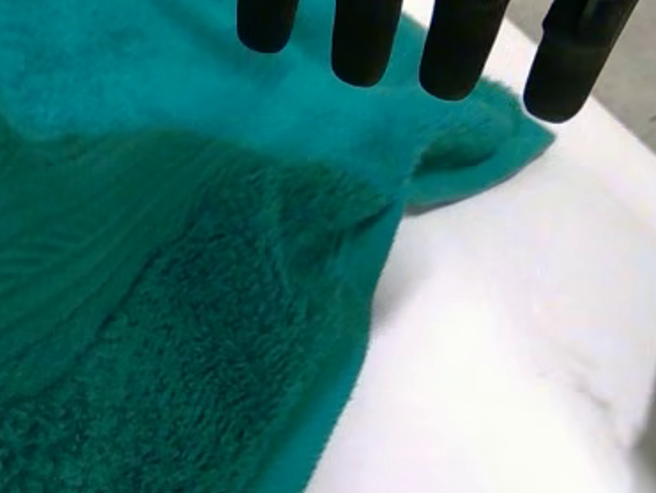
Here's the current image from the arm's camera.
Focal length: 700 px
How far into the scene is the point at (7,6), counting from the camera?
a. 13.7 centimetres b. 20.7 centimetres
b
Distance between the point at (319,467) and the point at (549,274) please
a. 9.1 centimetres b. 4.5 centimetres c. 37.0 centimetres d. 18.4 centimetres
d
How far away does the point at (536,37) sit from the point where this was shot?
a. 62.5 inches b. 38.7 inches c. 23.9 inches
c
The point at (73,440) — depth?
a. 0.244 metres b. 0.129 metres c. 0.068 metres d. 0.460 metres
b
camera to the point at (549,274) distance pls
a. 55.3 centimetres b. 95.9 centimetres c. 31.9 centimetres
c
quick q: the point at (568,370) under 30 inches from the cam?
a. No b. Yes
b
